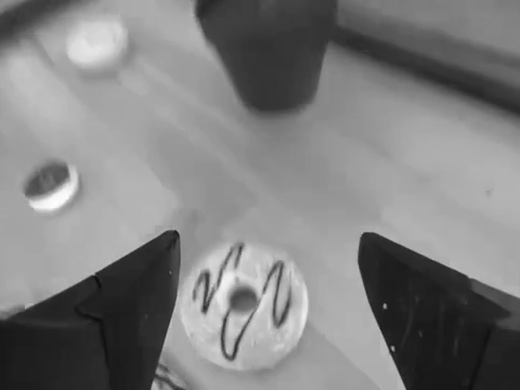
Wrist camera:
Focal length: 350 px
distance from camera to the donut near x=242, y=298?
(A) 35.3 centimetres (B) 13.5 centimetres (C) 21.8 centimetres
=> C
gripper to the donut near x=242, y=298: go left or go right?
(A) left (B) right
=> A
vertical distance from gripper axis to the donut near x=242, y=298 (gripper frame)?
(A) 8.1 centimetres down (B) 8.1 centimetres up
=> A
